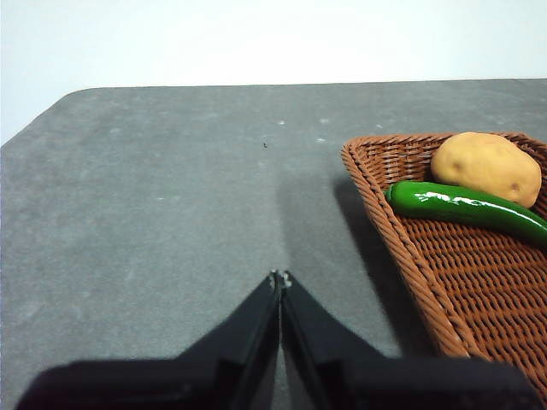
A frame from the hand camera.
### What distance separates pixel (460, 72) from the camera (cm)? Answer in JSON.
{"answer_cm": 75.6}

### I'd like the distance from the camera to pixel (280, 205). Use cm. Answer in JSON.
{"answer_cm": 38.6}

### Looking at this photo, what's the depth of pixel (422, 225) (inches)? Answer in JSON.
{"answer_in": 13.3}

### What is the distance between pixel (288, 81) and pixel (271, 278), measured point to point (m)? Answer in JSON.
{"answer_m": 0.660}

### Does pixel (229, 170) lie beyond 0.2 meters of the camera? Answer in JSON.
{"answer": true}

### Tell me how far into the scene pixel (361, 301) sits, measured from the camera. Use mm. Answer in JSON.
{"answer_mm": 281}

